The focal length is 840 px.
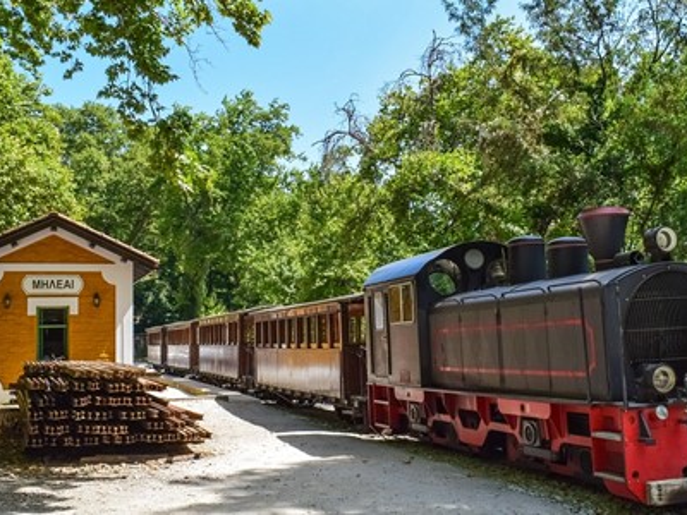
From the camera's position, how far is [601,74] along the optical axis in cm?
2643

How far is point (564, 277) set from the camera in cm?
1064

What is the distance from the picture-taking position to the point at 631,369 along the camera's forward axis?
28.6 feet

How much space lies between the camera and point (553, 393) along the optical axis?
9.73 meters

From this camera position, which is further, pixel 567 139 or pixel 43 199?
pixel 43 199

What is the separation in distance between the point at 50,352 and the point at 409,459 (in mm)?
12649

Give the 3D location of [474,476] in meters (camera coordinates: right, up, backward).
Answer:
(1.66, -2.76, -10.51)

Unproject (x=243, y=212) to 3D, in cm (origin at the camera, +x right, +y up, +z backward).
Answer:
(-626, 284, -5227)

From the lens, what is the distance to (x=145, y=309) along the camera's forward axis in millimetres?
70044

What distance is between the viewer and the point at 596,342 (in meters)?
8.79

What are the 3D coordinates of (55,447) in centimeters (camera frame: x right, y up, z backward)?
(-431, -284, -1261)

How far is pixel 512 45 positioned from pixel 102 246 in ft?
46.4

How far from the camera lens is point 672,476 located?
815cm

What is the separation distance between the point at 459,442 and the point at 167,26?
733 cm

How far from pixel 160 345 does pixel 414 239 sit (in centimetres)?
2280

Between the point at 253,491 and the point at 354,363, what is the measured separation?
7.02 meters

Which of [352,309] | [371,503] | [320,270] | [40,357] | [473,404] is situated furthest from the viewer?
[320,270]

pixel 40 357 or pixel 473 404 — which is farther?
pixel 40 357

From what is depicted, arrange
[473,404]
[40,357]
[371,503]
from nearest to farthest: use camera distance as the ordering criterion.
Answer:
[371,503]
[473,404]
[40,357]

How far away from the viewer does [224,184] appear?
5198 cm

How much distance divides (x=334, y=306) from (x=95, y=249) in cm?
781

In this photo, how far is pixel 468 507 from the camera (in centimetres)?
855

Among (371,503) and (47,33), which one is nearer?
(371,503)
